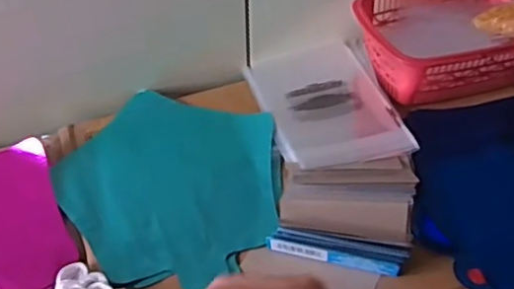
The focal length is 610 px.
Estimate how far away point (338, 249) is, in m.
0.512
